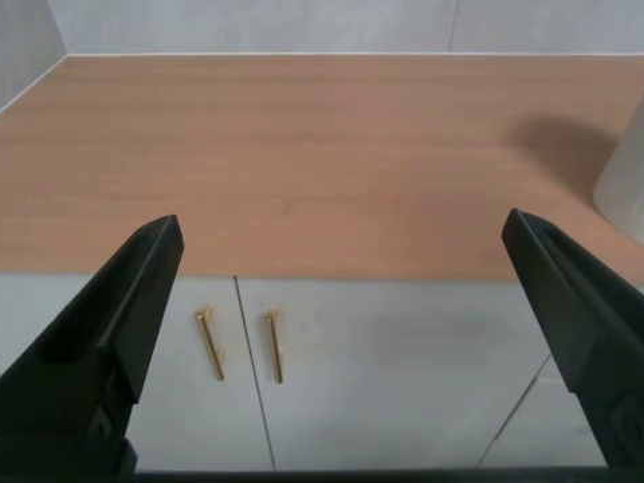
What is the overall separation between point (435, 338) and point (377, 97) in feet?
1.358

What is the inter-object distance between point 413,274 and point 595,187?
0.287 m

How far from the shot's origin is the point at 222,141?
630 millimetres

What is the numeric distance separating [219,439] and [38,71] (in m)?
0.798

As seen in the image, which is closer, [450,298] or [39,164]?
[450,298]

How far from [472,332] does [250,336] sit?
28.1cm

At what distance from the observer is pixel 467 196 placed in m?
0.532

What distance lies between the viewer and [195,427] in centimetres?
83.6

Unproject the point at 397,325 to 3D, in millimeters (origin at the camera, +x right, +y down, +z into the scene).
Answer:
(92, 102, 529)

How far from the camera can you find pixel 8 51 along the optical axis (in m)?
0.714

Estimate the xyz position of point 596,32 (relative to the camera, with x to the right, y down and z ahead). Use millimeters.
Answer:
(537, -409, 853)

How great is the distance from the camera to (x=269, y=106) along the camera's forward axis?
0.712 meters

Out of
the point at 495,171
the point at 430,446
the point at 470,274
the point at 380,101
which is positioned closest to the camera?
the point at 470,274

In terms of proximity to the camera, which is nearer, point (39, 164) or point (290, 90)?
point (39, 164)

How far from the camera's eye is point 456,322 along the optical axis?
52.2 centimetres

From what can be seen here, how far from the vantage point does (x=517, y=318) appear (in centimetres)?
51.8

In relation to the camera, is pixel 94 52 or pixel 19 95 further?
pixel 94 52

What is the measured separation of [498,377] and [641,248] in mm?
270

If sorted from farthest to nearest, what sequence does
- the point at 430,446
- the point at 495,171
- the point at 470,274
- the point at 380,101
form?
the point at 430,446
the point at 380,101
the point at 495,171
the point at 470,274

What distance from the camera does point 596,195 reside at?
522mm

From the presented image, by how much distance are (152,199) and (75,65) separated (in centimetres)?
52.7

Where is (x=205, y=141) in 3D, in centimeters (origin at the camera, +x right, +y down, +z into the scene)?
(-16.9, -14.6, 63.0)

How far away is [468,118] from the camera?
680 millimetres
